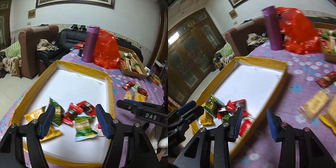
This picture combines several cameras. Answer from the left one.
Kindly provide the distance between the white-floored tray at (x=110, y=90) and the purple bottle at (x=90, y=44).
[A] 134 mm
[B] 278 mm
[C] 193 mm
[D] 400 mm
Answer: [B] 278 mm
Between the surface at (x=33, y=72) and the surface at (x=68, y=99), what's the distance?
[A] 632 mm
[B] 1360 mm
Answer: [B] 1360 mm
What depth would a depth sensor at the camera report for the purple bottle at (x=90, y=44)?
[A] 208 mm
[B] 396 mm
Answer: [B] 396 mm
